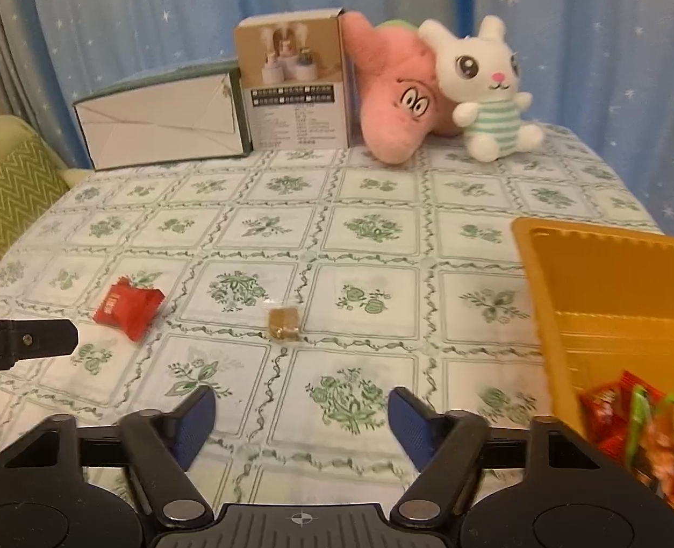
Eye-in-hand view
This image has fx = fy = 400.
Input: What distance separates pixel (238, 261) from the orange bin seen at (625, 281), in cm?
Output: Just about 32.2 cm.
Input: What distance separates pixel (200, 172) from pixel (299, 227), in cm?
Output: Just about 21.0 cm.
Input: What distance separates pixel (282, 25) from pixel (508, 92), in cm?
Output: Just about 28.3 cm.
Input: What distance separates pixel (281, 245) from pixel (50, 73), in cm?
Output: Just about 126.6 cm.
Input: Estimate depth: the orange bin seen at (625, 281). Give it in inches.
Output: 10.0 in or so.
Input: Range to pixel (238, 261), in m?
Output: I'd say 0.343 m.
